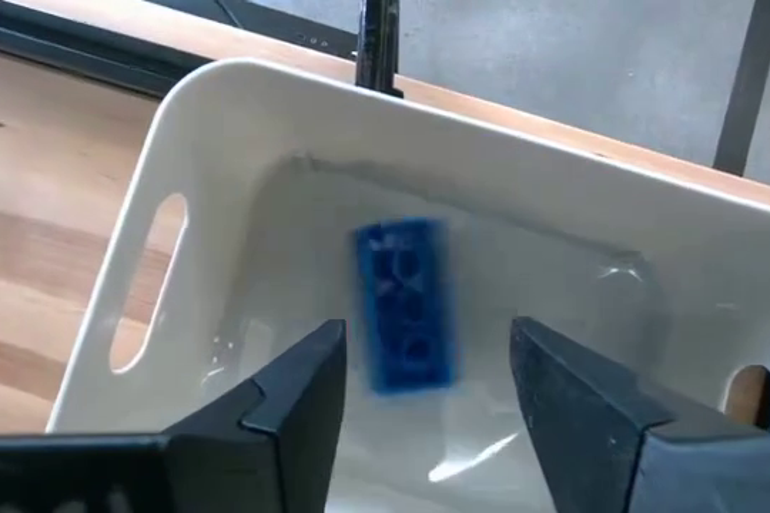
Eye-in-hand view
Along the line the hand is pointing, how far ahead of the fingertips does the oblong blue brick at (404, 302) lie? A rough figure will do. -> 8 centimeters
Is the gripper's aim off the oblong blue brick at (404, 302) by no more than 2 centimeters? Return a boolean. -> False
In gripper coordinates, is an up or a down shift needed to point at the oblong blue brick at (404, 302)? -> Down
